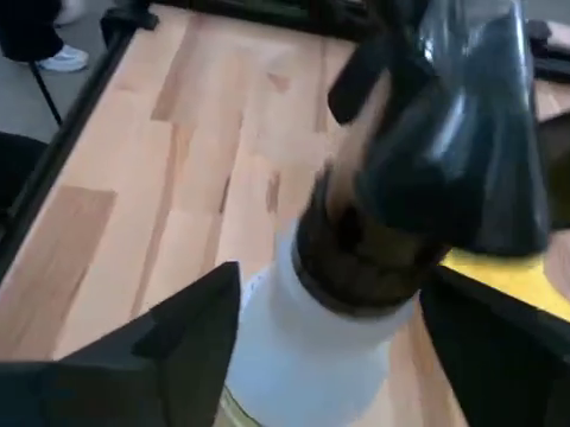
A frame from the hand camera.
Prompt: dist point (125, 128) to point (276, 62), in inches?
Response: ~7.8 in

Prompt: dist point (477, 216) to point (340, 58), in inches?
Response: ~18.1 in

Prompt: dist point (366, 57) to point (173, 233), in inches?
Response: ~7.6 in

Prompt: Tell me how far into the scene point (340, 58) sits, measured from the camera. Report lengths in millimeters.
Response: ~483 mm

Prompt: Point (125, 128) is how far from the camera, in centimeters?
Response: ~36.1 cm

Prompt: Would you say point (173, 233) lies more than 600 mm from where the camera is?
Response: no

